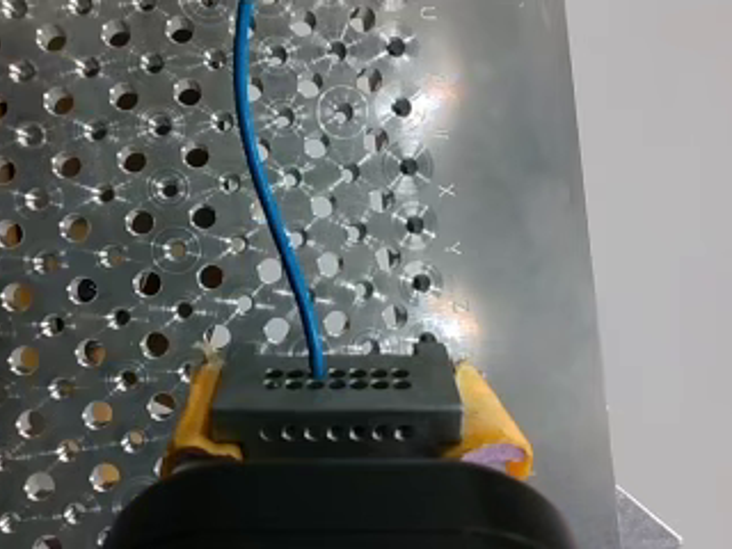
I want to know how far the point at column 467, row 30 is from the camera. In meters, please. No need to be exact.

0.24 meters.

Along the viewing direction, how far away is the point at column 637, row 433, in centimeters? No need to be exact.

26 centimeters.

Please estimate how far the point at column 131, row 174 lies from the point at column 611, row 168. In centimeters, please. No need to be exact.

17 centimeters.

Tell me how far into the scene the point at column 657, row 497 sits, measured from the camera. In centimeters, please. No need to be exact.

26 centimeters.

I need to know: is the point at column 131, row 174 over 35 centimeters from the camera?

No.

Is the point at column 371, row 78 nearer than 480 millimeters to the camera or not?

Yes.

